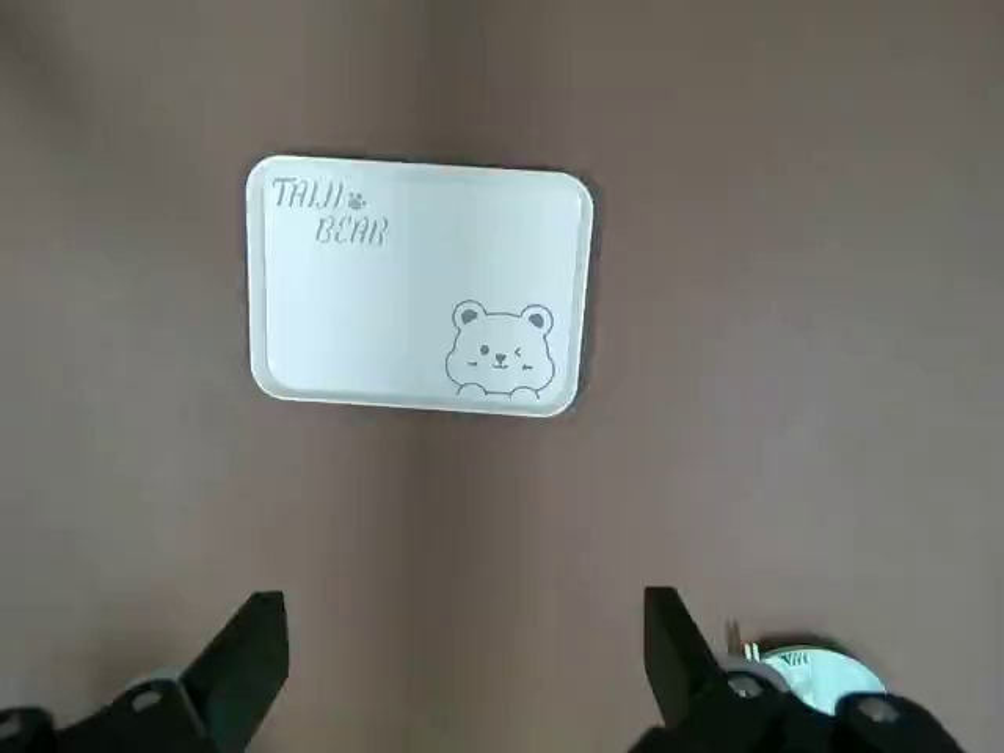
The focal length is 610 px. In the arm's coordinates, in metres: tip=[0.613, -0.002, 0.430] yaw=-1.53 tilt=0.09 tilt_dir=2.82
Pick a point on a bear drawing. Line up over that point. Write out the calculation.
Bear drawing: at (499, 356)
Going straight down, the gripper lands at: (510, 347)
Offset right in the picture ≈ -0.010 m
Offset up in the picture ≈ -0.009 m
Picture right, in the arm's axes = (cos(yaw), sin(yaw)) = (cos(-1.53), sin(-1.53)) = (0.041, -0.999)
Picture up, in the arm's axes = (-sin(yaw), cos(yaw)) = (0.999, 0.041)
Move = offset right * picture right + offset up * picture up = -0.010 * (0.041, -0.999) + (-0.009) * (0.999, 0.041) = (-0.009, 0.010) m
Goal = tip + move = (0.613, -0.002) + (-0.009, 0.010) = (0.604, 0.008) m
Length of the move = sqrt((-0.009)^2 + 0.010^2) = 0.013 m
Lined up before moving (within 0.02 m)? 0.013 < 0.02, so yes
